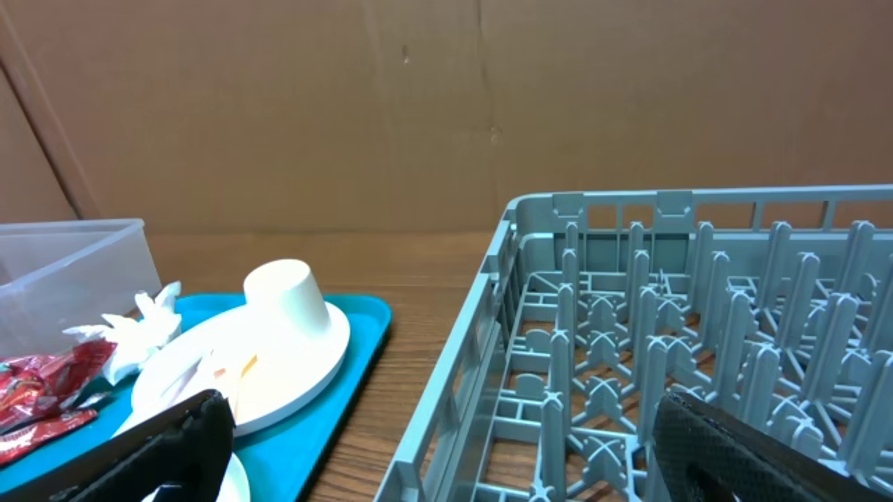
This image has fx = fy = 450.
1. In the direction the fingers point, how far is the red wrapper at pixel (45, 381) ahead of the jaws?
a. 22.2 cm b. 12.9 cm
a
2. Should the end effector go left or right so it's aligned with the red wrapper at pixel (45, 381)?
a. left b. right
a
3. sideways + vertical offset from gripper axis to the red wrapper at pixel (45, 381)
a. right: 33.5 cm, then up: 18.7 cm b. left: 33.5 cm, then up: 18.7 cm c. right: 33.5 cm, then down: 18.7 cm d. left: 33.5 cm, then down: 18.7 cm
d
